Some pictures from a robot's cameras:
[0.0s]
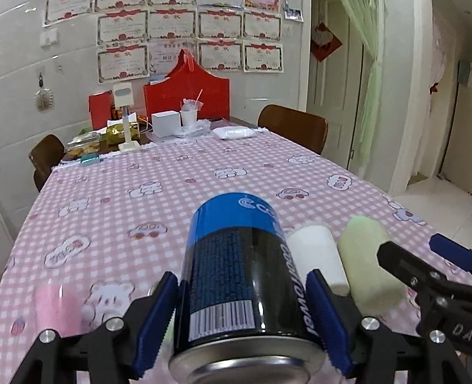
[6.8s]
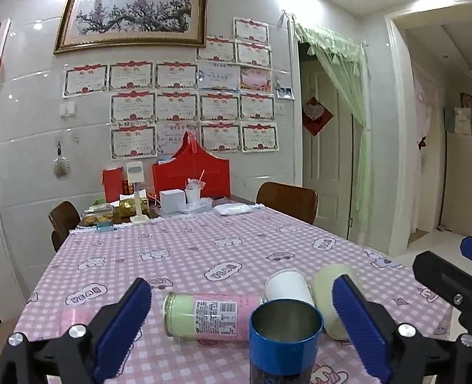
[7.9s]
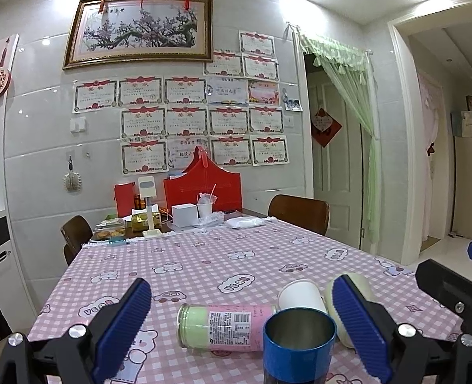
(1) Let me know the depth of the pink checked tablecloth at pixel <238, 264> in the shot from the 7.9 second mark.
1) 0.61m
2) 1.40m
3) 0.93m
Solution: 1
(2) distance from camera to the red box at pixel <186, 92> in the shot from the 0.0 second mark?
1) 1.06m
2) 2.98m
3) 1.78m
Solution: 1
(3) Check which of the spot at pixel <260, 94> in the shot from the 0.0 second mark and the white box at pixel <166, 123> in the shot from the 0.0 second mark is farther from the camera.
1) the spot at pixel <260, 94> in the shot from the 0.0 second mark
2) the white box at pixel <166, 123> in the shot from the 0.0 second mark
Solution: 1
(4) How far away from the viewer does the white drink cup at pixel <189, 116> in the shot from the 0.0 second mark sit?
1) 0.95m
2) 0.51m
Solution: 1
